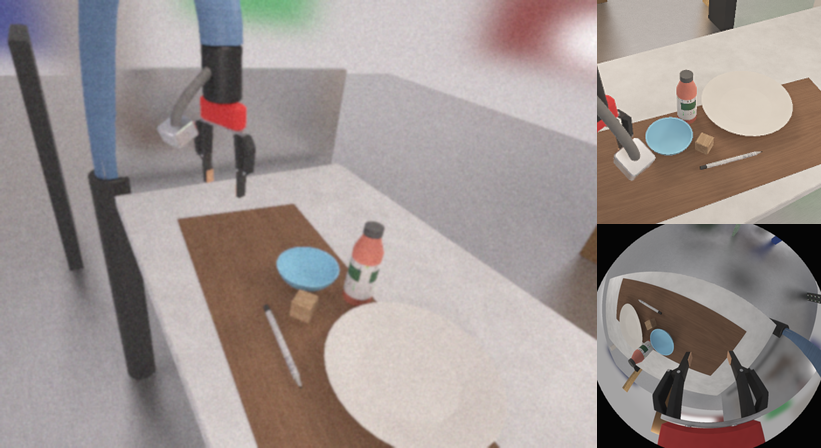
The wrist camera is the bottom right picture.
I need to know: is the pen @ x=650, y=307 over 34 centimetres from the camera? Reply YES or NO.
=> NO
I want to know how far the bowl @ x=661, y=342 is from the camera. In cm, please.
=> 25.3 centimetres
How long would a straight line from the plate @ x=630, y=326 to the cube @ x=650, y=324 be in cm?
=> 19.4 centimetres
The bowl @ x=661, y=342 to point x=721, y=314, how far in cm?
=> 24.3 centimetres
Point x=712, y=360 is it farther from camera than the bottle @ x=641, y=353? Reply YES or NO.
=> YES
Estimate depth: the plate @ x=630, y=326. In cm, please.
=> 22.2 centimetres
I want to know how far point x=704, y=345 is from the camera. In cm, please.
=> 26.2 centimetres
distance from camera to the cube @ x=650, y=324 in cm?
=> 19.6 centimetres
